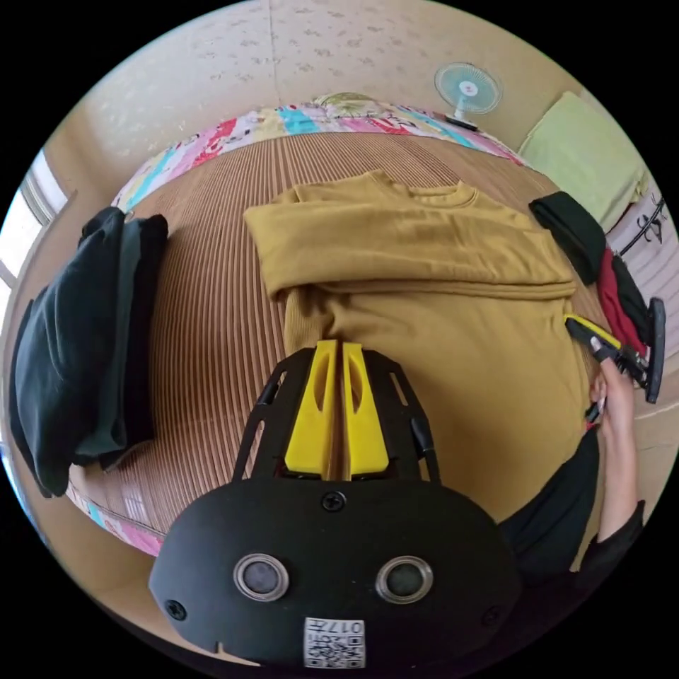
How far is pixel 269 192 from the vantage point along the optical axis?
0.27 metres

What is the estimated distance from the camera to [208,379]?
6.66 inches

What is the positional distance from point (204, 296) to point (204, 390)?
11.1 centimetres

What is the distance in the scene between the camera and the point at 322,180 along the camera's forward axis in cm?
28.1

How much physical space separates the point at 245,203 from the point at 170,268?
0.521 ft

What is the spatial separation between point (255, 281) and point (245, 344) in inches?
2.88

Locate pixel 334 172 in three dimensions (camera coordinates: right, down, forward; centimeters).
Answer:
(-1.8, -32.8, 29.4)

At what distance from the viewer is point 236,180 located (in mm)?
291

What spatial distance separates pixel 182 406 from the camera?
0.519ft

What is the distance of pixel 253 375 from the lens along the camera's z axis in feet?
0.56

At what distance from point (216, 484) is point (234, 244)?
28.1cm

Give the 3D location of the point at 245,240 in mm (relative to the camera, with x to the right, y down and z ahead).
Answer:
(-130, -139, 226)

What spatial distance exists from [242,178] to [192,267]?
0.25 metres

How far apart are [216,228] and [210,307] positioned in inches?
5.94

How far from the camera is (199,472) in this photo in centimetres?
13.9

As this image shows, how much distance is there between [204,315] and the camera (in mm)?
190

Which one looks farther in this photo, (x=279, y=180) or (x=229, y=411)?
(x=279, y=180)

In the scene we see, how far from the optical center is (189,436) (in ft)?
0.49

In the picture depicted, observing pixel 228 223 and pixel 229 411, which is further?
pixel 228 223

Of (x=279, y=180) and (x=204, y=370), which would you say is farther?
(x=279, y=180)

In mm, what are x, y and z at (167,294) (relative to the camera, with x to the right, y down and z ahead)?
(-240, -70, 203)
